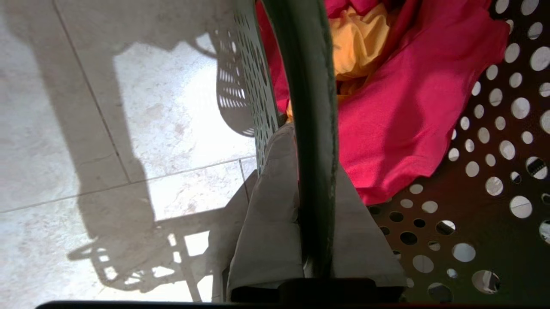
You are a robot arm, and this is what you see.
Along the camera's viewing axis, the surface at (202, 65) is 0.51 metres out.
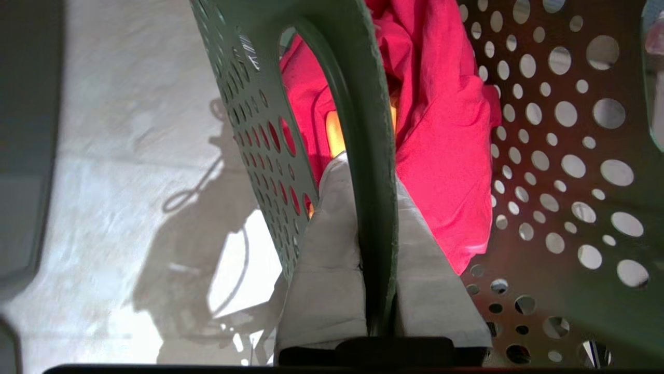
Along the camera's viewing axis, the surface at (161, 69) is 0.49 metres out.
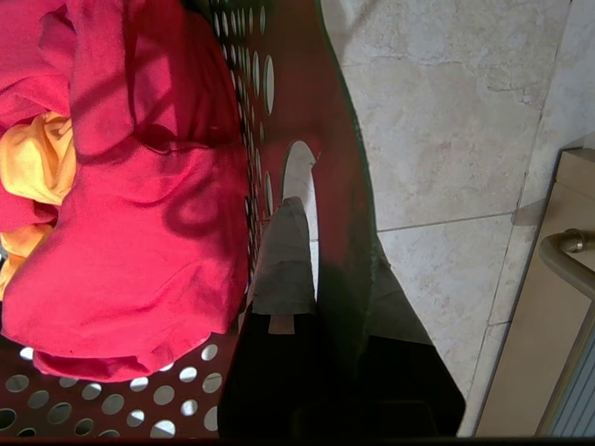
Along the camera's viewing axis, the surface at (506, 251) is 0.61 metres out.
